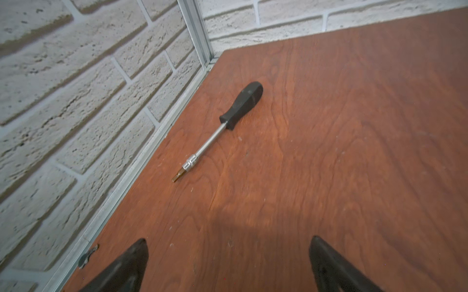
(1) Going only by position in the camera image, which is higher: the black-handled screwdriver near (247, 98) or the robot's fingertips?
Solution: the black-handled screwdriver near (247, 98)
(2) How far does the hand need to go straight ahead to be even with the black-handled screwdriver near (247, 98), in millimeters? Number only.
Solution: 183
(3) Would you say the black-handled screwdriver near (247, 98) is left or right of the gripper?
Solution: right
